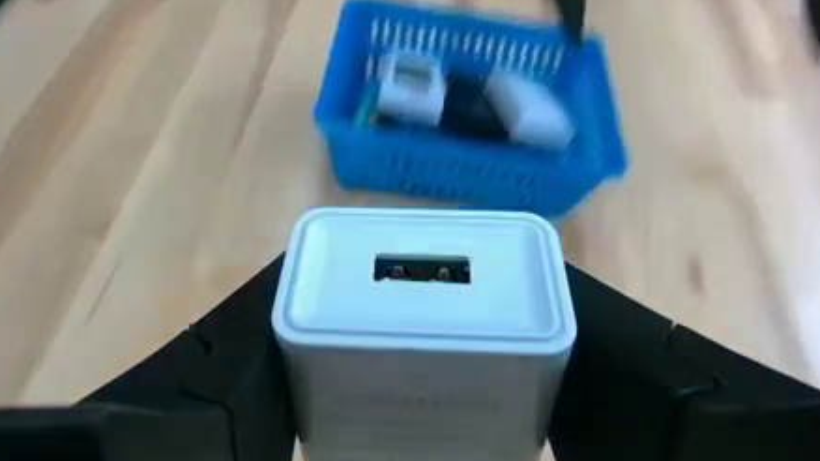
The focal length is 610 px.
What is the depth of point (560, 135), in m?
0.332
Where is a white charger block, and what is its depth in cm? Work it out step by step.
Pixel: (425, 323)
Endpoints: (285, 355), (564, 367)
Span in the image = sqrt((564 - 285)^2 + (367 - 355)^2) = 279 px
True span ≈ 3.3 cm
Distance from the camera = focal length * true span / span in the image = 610 * 3.3 / 279 = 7.2 cm
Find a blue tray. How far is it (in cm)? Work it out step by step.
Pixel: (425, 163)
Endpoints: (322, 86), (618, 131)
Span in the image = sqrt((618 - 322)^2 + (131 - 86)^2) = 299 px
True span ≈ 15.3 cm
Distance from the camera = focal length * true span / span in the image = 610 * 15.3 / 299 = 31.2 cm
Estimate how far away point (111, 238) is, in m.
0.302
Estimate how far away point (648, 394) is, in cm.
6.4
